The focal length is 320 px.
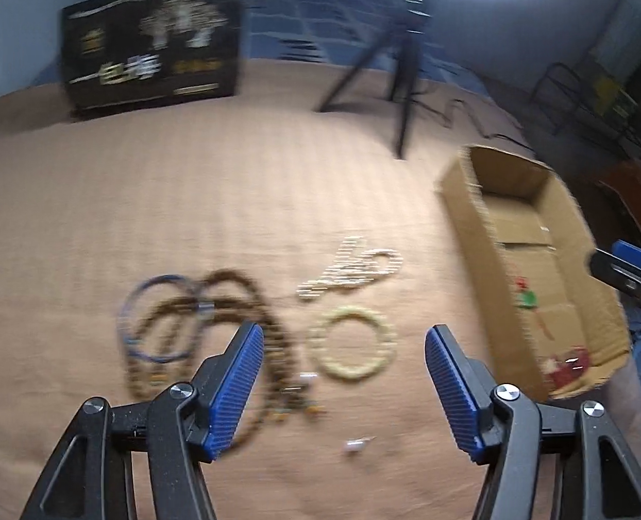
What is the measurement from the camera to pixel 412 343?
0.791 feet

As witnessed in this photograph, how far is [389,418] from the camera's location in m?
0.207

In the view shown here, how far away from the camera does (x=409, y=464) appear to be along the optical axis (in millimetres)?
191

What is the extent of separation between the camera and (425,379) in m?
0.228

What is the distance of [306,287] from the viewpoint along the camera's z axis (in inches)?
9.88

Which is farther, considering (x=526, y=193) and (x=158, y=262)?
(x=526, y=193)

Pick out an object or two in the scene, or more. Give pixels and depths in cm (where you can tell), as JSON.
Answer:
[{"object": "yellow bead bracelet", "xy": [353, 343]}, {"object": "bed", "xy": [185, 211], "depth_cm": 26.4}]

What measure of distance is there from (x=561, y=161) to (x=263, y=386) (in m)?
1.704

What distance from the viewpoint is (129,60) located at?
0.268 meters

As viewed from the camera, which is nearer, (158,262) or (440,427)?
(440,427)

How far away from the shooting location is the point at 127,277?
0.728 feet

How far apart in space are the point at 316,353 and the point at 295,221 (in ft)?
0.389

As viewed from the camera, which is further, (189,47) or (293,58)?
(293,58)

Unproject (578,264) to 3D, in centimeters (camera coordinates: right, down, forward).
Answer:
(30.9, 0.9, 28.9)

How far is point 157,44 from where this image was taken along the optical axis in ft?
0.883

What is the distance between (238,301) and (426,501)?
0.692 feet

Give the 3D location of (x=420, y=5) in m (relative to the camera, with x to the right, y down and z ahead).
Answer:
(0.103, -0.273, 0.246)

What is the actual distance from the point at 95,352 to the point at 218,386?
179mm
